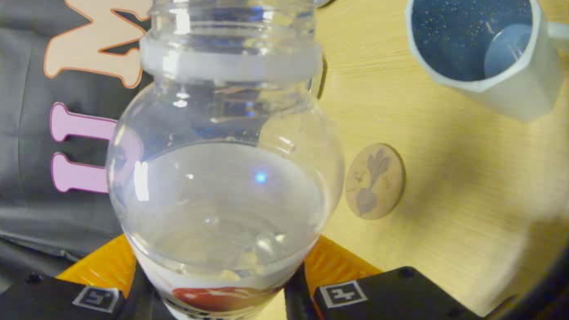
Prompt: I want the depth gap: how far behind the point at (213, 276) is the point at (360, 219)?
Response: 22.3 cm

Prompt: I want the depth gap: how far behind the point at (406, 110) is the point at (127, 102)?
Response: 34.9 cm

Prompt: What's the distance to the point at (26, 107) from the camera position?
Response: 50.1 cm

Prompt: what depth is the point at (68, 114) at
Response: 55.6 cm

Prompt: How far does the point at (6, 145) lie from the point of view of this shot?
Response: 50.9 cm

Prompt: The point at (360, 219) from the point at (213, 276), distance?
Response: 25.0 cm

